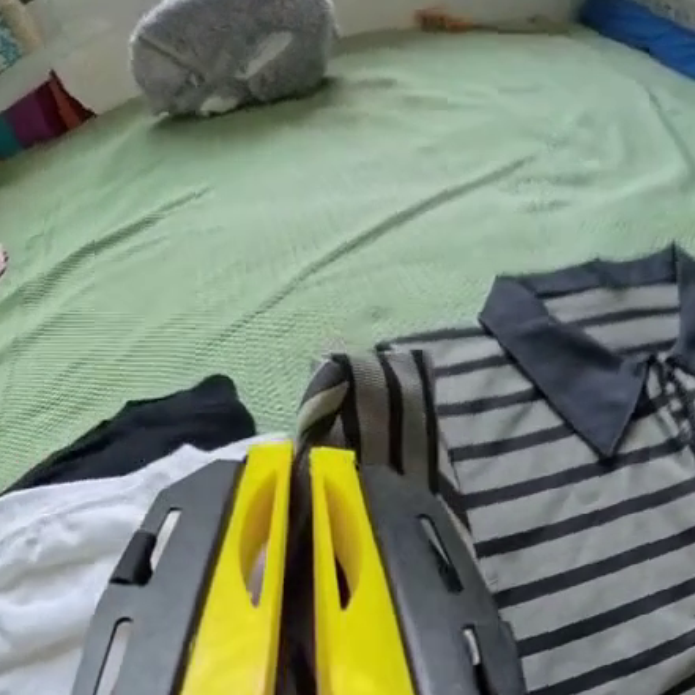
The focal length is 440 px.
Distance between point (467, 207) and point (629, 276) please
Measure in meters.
0.186 m
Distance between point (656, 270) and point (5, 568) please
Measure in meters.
0.557 m
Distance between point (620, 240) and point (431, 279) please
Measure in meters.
0.216 m
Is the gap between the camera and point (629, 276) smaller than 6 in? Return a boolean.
false
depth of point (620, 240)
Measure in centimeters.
42.5 cm
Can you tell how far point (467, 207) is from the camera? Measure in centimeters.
48.8 cm
